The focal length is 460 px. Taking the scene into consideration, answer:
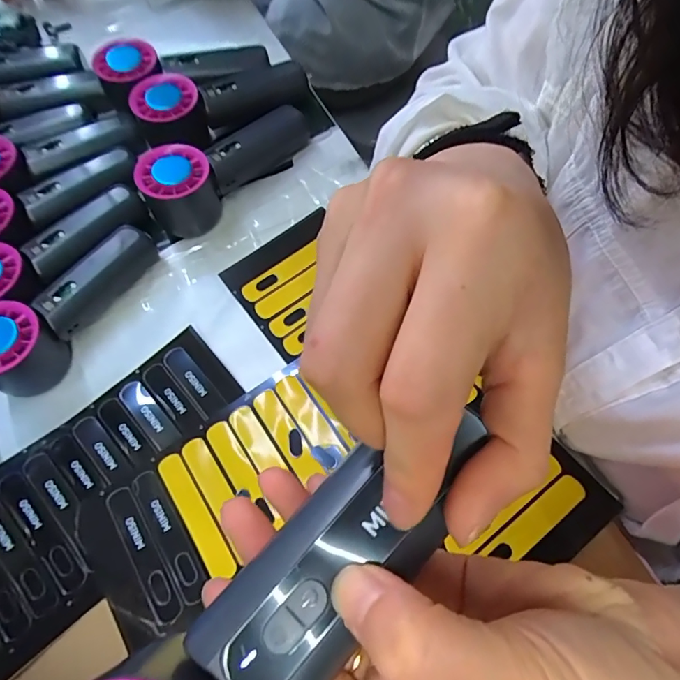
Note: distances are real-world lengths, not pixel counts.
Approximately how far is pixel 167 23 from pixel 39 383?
403 mm

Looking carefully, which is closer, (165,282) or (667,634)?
(667,634)

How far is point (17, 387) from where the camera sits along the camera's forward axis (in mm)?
341

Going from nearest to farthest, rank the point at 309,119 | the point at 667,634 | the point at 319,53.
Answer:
the point at 667,634 → the point at 309,119 → the point at 319,53

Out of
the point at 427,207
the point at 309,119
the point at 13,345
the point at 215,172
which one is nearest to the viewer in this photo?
the point at 427,207

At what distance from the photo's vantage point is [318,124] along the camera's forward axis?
0.428 m

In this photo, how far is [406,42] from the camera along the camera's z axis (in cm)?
66.9

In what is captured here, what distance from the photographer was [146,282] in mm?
379

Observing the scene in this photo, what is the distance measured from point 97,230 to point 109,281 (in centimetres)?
5.0

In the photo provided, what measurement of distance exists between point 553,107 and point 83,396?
37.8 cm

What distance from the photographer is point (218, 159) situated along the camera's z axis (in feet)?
1.253

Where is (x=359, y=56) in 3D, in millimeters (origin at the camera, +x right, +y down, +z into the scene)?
(32, -453, 739)

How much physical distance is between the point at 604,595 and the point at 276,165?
1.274ft

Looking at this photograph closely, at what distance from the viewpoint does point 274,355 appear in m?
0.350

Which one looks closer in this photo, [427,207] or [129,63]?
[427,207]

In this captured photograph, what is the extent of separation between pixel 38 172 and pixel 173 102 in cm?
13.4

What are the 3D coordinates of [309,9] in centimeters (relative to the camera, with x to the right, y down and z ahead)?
(-4.2, -45.6, 63.7)

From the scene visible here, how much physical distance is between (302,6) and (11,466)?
650 mm

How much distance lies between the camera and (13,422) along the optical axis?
0.351 meters

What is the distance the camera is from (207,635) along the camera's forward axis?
0.129m

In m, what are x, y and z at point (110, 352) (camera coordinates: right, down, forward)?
(-0.185, 0.010, 0.372)

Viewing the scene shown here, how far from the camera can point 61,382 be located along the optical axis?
35.9 cm

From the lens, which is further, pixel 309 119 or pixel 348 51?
pixel 348 51
